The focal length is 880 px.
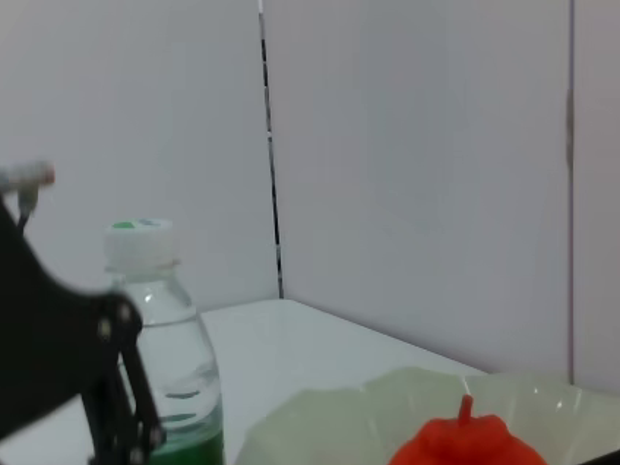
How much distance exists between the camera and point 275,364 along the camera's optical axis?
75.2cm

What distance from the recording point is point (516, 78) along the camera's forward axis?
649 mm

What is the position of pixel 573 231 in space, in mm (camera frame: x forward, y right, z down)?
(625, 183, 0)

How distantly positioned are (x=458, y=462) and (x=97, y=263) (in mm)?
559

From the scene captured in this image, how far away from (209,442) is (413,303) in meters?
0.426

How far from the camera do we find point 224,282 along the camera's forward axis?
95.5 centimetres

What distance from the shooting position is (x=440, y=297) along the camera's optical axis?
2.494 feet

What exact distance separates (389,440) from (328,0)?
46.3 cm

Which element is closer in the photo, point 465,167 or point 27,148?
point 465,167

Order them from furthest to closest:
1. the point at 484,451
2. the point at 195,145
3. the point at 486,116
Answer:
the point at 195,145
the point at 486,116
the point at 484,451

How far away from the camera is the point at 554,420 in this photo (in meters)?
0.502

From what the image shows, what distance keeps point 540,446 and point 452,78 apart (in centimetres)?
31.7

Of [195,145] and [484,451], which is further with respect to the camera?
[195,145]

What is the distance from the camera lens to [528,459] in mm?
410

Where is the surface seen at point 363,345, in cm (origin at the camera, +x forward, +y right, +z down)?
(79.1, 4.8, 10.2)

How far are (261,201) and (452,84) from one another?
31.6 centimetres

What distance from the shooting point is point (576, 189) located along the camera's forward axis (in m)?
0.617

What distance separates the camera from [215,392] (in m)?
0.398

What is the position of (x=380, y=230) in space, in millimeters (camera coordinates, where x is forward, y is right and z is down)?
(817, 65, -2)

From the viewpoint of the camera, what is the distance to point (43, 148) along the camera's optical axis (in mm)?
841

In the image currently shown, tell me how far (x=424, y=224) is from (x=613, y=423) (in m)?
0.314

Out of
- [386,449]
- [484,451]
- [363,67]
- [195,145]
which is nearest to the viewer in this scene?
[484,451]

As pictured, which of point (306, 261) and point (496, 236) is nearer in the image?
point (496, 236)
